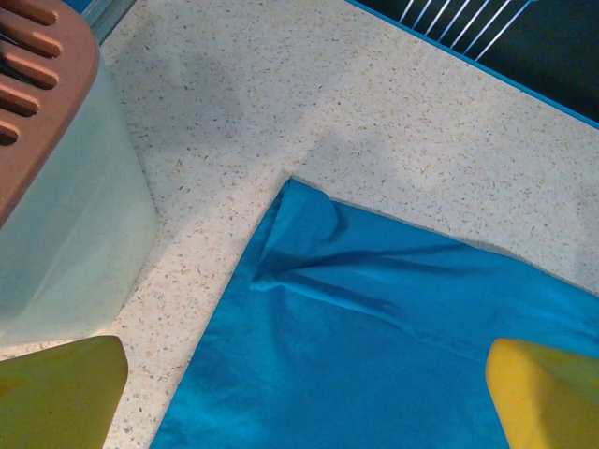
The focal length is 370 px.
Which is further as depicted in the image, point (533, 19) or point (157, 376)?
point (533, 19)

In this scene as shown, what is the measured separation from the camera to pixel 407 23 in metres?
0.454

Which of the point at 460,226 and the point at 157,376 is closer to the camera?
the point at 157,376

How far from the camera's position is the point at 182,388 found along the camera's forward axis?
278mm

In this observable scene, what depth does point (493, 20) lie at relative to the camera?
0.415 m

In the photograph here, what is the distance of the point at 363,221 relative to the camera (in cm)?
34.7

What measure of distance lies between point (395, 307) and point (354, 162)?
147 mm

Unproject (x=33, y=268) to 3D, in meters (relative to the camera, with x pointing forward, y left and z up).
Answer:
(0.140, 0.104, -0.017)

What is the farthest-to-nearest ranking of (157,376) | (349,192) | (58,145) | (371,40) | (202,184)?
(371,40)
(349,192)
(202,184)
(157,376)
(58,145)

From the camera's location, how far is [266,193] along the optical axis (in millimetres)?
341

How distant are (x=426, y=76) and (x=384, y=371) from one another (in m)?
0.330

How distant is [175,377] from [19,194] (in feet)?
0.703

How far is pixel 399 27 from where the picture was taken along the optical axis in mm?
439

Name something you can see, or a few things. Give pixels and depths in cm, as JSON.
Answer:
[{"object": "t-shirt", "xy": [309, 224], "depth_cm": 33.1}, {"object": "brown slotted lid", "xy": [58, 105], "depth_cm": 11.7}]

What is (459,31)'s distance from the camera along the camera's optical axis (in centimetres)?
43.9

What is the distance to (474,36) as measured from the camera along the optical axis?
1.438ft

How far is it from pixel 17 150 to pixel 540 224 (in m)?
0.454

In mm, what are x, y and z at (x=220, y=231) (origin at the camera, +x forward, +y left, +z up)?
(321, 70, -7)
